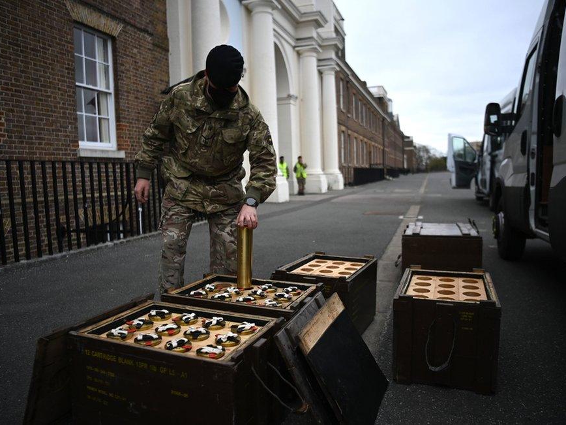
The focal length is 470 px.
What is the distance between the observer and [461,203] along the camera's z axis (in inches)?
616

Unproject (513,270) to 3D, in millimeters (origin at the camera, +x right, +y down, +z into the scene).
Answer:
(2835, 714, 5707)

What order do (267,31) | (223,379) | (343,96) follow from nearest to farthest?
(223,379)
(267,31)
(343,96)

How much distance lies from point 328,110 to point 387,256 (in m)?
20.2

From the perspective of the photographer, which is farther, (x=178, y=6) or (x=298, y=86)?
(x=298, y=86)

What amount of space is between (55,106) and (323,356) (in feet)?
26.6

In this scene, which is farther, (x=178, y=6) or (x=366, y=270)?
(x=178, y=6)

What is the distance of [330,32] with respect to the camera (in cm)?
2557

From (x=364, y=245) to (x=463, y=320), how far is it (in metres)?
4.90

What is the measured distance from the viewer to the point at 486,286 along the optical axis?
310 centimetres

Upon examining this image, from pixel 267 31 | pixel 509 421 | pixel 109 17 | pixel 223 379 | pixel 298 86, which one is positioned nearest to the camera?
pixel 223 379

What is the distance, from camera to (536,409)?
95.1 inches

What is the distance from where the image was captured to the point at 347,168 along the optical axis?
32.6 metres

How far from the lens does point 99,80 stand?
9674mm

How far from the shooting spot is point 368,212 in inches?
499

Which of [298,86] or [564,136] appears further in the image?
[298,86]

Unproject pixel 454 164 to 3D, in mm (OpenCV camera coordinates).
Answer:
(6141, -1730, 16680)

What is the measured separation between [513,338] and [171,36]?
36.5ft

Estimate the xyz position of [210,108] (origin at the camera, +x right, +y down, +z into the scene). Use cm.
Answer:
(-48, -70, 315)

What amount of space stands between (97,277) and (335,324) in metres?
4.05

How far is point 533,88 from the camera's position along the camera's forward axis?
4913 mm

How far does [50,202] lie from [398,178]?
1925 inches

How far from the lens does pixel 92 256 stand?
6.78 metres
